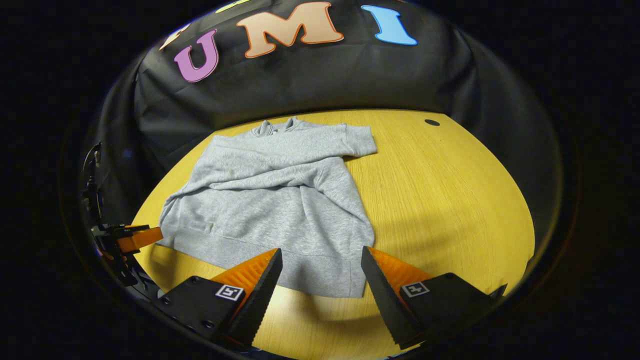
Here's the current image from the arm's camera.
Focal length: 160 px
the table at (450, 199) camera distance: 182 millimeters
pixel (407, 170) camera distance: 244 millimeters
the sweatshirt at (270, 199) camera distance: 227 millimeters
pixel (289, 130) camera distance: 408 millimeters
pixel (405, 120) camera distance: 411 millimeters
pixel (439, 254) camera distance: 130 millimeters
